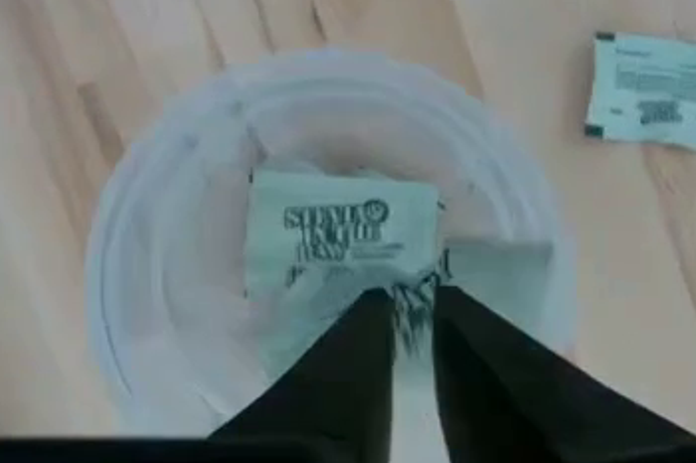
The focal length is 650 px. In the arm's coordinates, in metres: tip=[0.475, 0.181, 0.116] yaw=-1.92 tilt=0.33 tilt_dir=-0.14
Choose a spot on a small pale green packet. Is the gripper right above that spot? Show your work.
Small pale green packet: at (679, 90)
Spot straight below the gripper: (413, 253)
Offset right in the image ≈ 0.090 m
Offset up in the image ≈ 0.056 m
Image right, in the arm's axes = (cos(yaw), sin(yaw)) = (cos(-1.92), sin(-1.92)) = (-0.342, -0.940)
Image up, in the arm's axes = (-sin(yaw), cos(yaw)) = (0.940, -0.342)
Move = offset right * image right + offset up * image up = 0.090 * (-0.342, -0.940) + 0.056 * (0.940, -0.342) = (0.022, -0.104) m
New position = tip + move = (0.475, 0.181) + (0.022, -0.104) = (0.497, 0.077) m
Distance to move = sqrt(0.022^2 + (-0.104)^2) = 0.106 m
Lined up (within 0.02 m)? 0.106 >= 0.02, so no
